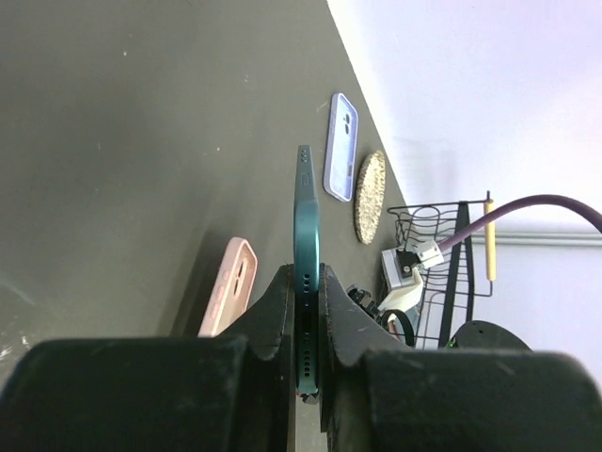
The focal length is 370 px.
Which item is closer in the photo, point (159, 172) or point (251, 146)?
point (159, 172)

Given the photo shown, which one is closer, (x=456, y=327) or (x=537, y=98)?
(x=537, y=98)

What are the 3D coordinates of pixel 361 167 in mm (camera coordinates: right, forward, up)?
(98, 643, 104)

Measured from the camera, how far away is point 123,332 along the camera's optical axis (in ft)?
0.818

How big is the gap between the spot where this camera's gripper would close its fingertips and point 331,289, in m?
0.036

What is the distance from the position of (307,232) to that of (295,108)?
36.6 cm

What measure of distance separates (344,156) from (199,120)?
0.301m

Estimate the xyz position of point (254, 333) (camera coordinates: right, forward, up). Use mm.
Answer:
(-11, 81, -24)

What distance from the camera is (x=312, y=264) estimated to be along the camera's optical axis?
0.110 m

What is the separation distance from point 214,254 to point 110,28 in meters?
0.184

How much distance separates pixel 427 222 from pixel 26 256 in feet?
2.897

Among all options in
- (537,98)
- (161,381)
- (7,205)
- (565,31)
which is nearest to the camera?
(161,381)

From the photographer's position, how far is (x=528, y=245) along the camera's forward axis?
945mm

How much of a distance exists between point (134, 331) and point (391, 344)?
0.234 meters

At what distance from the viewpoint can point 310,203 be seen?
115 mm

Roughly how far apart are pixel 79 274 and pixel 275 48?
0.311 meters

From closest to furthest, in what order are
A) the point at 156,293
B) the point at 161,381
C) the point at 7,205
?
1. the point at 161,381
2. the point at 7,205
3. the point at 156,293

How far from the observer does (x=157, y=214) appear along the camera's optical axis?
10.77 inches

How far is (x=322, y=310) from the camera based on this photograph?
0.342 ft

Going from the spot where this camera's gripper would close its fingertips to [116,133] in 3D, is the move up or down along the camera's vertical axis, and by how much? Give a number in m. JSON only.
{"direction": "up", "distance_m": 0.081}

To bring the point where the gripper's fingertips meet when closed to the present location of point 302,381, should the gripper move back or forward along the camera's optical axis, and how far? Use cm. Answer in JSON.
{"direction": "back", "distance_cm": 3.5}

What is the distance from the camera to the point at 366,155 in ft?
2.177

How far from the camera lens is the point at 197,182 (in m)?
0.308

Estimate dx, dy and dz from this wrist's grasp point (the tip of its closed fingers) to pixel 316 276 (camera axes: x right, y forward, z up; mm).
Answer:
(2, -39, 4)

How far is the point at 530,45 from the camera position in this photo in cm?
52.9

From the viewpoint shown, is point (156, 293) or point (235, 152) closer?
point (156, 293)

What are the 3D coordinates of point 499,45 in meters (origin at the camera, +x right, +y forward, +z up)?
(0.288, 0.541, 0.269)
